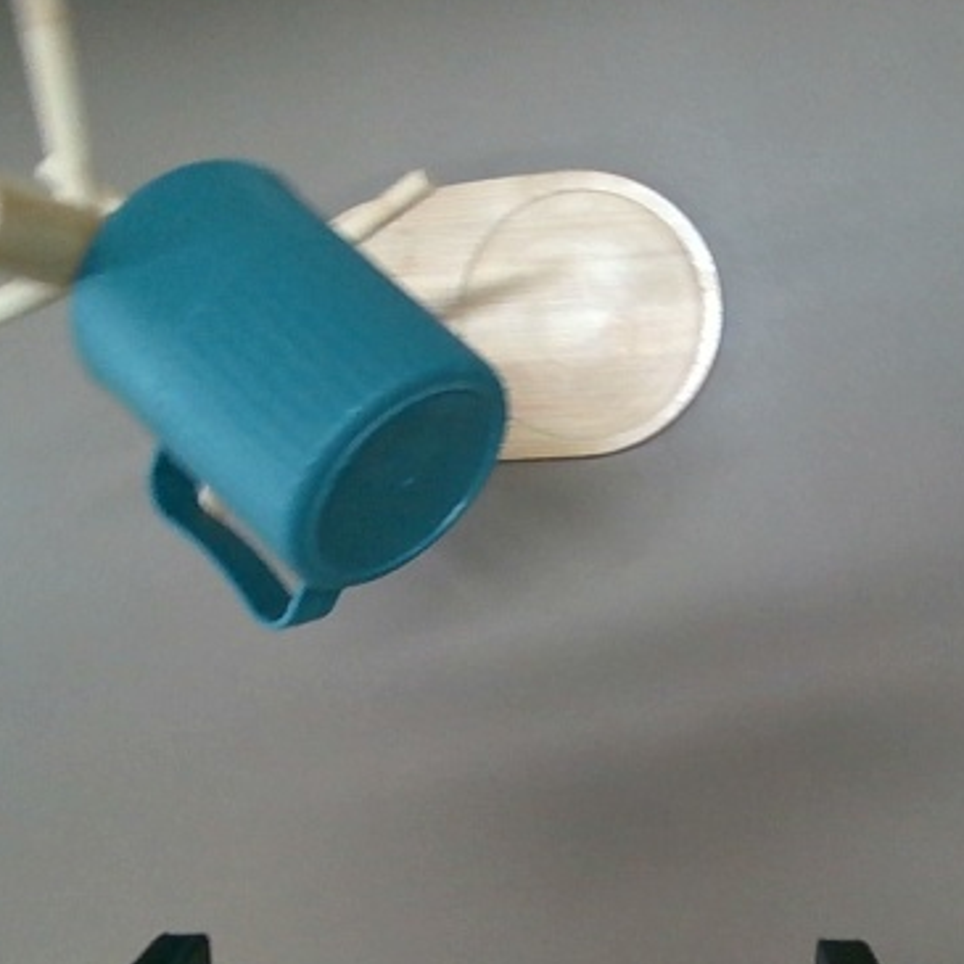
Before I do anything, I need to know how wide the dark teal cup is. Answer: 12.1 centimetres.
